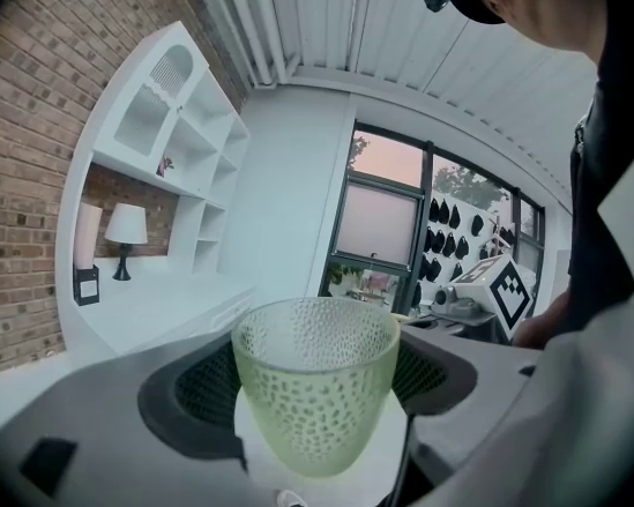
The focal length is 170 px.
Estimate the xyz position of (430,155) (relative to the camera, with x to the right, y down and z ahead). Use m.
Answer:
(1.270, -1.080, 1.593)

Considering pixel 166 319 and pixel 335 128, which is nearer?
pixel 166 319

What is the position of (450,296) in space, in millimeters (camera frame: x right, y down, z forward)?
(163, 53, 181)

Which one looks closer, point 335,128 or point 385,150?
point 335,128

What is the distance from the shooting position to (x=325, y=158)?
137.1 cm

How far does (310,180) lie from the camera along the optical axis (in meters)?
1.371

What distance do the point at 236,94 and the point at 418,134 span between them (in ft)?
6.384

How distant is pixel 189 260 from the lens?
0.938 meters

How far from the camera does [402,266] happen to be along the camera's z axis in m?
1.664

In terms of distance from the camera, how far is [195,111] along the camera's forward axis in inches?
30.83

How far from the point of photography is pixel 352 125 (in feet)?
4.450

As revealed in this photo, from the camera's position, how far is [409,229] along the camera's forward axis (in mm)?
1692

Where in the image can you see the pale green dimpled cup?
[315,382]

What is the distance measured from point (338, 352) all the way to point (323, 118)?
5.960ft

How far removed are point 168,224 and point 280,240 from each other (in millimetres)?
843

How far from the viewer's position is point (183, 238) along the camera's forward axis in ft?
3.066

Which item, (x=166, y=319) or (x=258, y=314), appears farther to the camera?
(x=166, y=319)

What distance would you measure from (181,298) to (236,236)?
78.2 centimetres
